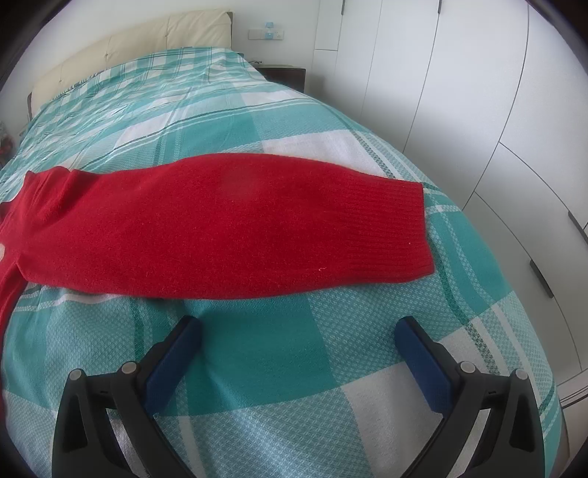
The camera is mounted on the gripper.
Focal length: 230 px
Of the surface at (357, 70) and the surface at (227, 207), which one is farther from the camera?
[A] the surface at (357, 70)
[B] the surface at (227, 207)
[A]
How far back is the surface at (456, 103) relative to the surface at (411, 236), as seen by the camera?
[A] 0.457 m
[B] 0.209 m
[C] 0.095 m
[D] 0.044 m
[A]
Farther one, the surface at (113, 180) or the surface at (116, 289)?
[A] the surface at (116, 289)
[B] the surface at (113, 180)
[B]
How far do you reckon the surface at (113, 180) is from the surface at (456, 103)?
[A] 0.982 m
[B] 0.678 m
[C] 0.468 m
[A]
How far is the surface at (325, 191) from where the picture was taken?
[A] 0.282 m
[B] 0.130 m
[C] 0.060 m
[B]
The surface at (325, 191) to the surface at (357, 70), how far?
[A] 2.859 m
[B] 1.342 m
[B]
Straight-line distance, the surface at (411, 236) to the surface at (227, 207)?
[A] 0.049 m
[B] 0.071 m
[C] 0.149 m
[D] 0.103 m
[D]
